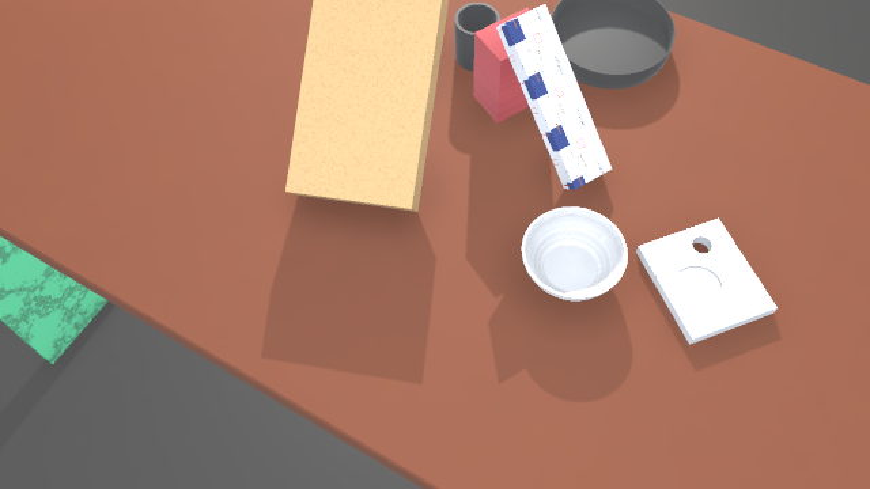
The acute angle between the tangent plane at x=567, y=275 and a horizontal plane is 0°.
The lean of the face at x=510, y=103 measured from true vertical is 0°.
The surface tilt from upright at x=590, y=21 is 90°.
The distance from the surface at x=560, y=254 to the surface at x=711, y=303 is 143 mm.
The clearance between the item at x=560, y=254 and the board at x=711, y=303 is 26 mm.
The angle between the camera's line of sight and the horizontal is 59°.
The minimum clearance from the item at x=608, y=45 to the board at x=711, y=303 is 182 mm.
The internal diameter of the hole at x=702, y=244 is 18 mm.
